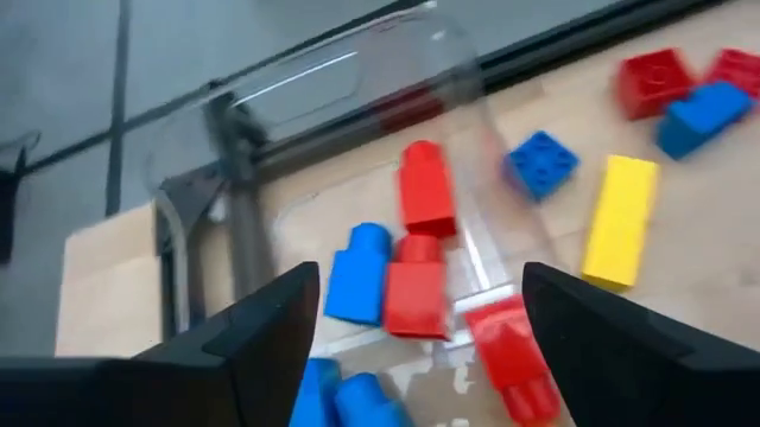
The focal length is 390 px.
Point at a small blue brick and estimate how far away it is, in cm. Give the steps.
Pixel: (697, 116)
Opposite edges: (689, 100), (714, 136)
Apparent size = √((714 - 689)² + (136 - 100)²) = 44 px
Real size ≈ 2.3 cm
Depth = focal length · real size / apparent size = 390 · 2.3 / 44 = 20.4 cm
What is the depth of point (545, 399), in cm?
17.5
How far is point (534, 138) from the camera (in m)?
0.234
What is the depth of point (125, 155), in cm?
161.6
